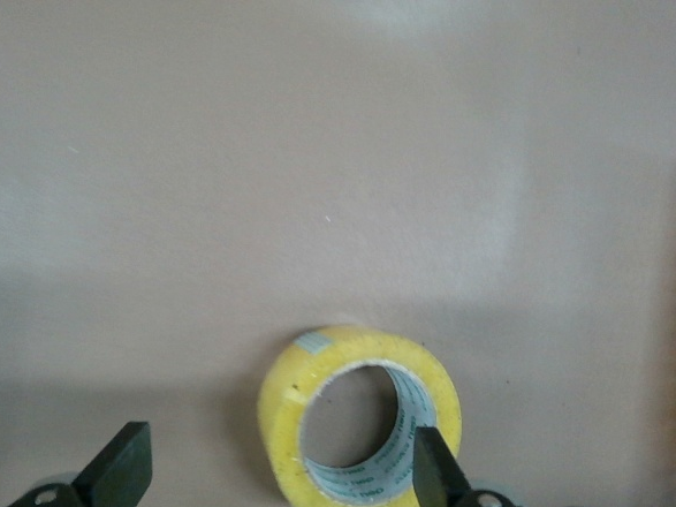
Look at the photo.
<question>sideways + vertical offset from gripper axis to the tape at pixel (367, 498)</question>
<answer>41 mm right, 64 mm down</answer>
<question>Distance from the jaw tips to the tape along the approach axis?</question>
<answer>74 mm</answer>
